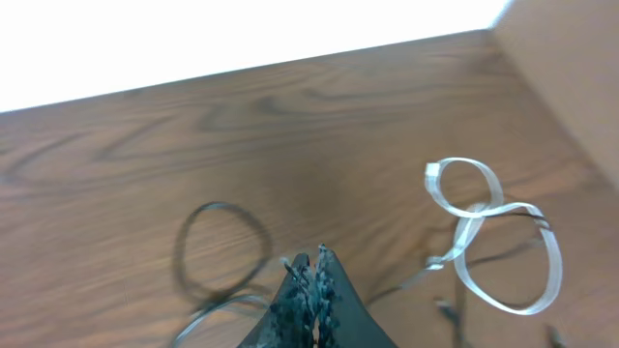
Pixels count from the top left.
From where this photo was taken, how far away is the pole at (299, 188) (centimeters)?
no pole visible

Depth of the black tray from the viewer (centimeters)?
black tray not visible

Work out how far point (357, 208) is from the white wall at (242, 39). Give it in centimeters.
28.8cm

